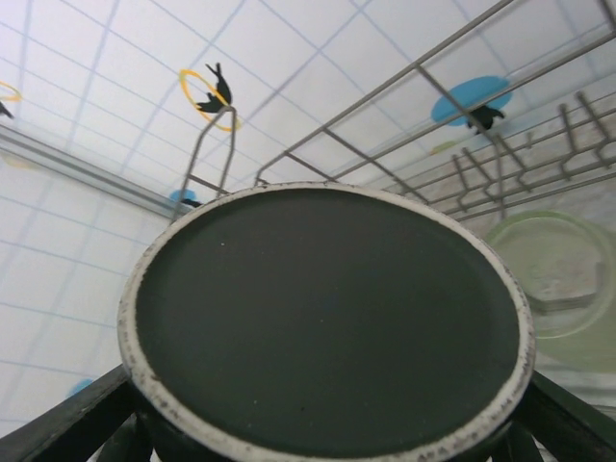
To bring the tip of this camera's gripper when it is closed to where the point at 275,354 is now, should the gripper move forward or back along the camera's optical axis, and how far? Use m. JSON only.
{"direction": "back", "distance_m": 0.031}

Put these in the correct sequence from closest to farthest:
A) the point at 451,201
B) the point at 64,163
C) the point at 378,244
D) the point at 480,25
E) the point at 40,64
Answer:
the point at 378,244
the point at 480,25
the point at 451,201
the point at 40,64
the point at 64,163

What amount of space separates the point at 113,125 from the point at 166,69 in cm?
17.4

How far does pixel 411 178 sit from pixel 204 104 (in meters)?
0.289

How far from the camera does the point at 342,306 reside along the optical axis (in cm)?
7.5

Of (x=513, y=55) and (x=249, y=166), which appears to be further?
(x=249, y=166)

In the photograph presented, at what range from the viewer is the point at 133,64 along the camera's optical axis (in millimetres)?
449

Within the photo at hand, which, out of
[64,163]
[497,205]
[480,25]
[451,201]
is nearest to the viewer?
[480,25]

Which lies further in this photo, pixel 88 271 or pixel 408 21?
pixel 88 271

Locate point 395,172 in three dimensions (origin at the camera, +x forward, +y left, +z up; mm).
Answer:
(542, -120, 84)

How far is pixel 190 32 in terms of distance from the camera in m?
0.396

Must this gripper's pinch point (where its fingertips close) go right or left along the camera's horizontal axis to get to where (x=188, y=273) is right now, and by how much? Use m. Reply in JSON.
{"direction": "left", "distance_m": 0.028}

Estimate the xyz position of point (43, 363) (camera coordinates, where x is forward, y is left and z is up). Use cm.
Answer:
(59.1, 42.5, -20.9)

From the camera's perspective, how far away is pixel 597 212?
0.979 feet

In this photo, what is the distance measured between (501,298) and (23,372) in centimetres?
72.1

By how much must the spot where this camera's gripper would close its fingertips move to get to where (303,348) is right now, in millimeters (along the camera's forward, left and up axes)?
(-29, 3, 14)

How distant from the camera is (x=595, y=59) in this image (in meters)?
0.343

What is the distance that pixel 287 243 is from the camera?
91mm

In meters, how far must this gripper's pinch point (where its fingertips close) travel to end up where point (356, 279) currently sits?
0.029

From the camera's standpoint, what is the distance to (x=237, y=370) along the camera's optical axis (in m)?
0.061

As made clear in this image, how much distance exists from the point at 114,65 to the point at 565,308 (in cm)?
51.5

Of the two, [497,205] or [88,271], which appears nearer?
[497,205]

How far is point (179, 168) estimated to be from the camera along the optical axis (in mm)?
644

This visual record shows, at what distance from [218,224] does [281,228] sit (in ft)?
0.051

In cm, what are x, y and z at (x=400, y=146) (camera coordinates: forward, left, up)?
(48.6, -11.5, 10.9)

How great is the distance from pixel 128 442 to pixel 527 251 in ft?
0.552

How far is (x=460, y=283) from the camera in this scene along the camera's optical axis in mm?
80
